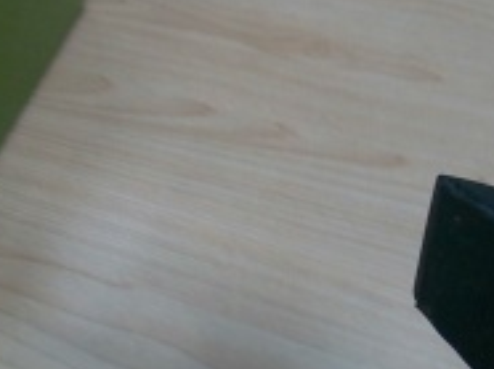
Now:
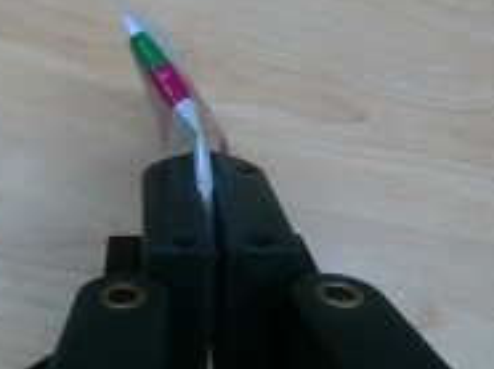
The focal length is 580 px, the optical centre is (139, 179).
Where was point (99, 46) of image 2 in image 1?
[265, 38]
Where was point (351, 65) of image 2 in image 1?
[431, 51]
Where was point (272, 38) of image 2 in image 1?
[376, 35]
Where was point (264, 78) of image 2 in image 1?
[371, 57]
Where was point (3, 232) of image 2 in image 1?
[216, 127]
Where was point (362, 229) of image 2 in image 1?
[436, 137]
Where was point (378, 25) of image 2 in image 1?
[450, 29]
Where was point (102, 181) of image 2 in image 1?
[271, 106]
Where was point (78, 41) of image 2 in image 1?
[252, 35]
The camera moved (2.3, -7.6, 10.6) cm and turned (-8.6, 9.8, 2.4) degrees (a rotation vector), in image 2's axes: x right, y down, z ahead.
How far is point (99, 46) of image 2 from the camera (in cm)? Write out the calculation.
Match in image 1: (265, 38)
Lens distortion: small
Corrected for the turn = (265, 38) rotated by (8.6, -9.8, -2.4) degrees = (159, -58)
Parallax in y = -58 − 46 = -104 px
Pixels from centre = -58 − 179 = -237 px
Depth = (focal length × move down − pixels from centre × move ahead) ÷ parallax = (580 × (-7.6) − (-237) × 10.6) ÷ (-104) = (-4408 − (-2512.2)) ÷ (-104) = -1895.8 ÷ (-104) = 18.2 cm
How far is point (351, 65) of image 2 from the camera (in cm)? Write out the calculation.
Match in image 1: (431, 51)
Lens distortion: small
Corrected for the turn = (431, 51) rotated by (8.6, -9.8, -2.4) degrees = (318, -42)
Parallax in y = -42 − 65 = -107 px
Pixels from centre = -42 − 179 = -221 px
Depth = (focal length × move down − pixels from centre × move ahead) ÷ parallax = (580 × (-7.6) − (-221) × 10.6) ÷ (-107) = (-4408 − (-2342.6)) ÷ (-107) = -2065.4 ÷ (-107) = 19.3 cm
